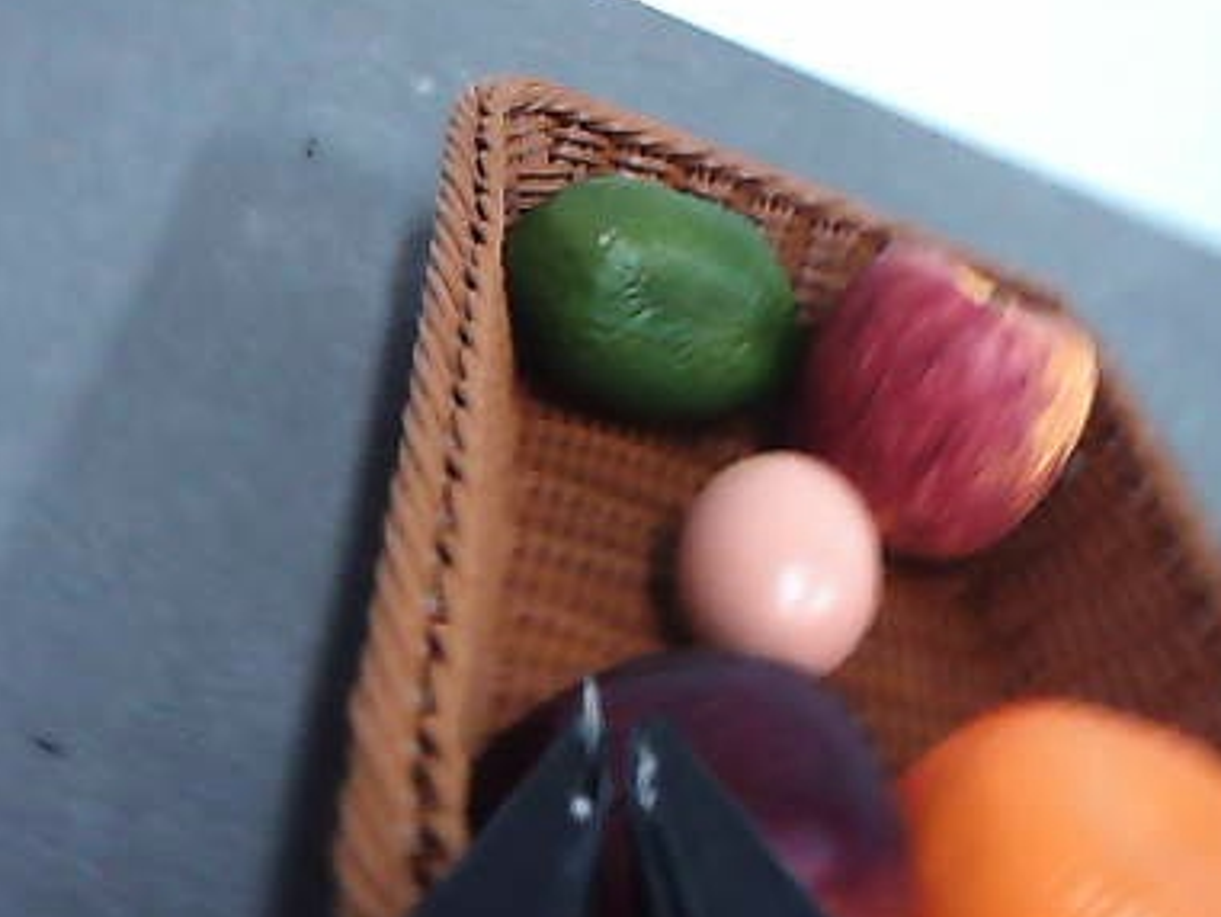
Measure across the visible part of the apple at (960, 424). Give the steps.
Actual size ≈ 6.8 cm
Edge pixels: (812, 348), (1059, 476)
Size in the image = √((1059 − 812)² + (476 − 348)²) = 278 px
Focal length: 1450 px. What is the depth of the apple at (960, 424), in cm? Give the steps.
Distance from the camera = focal length × actual size ÷ size in the image = 1450 × 6.8 ÷ 278 = 35.5 cm
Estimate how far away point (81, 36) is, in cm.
44.2
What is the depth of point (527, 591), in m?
0.309
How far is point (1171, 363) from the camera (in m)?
0.633
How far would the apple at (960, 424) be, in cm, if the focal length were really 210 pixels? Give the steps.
Distance from the camera = focal length × actual size ÷ size in the image = 210 × 6.8 ÷ 278 = 5.1 cm
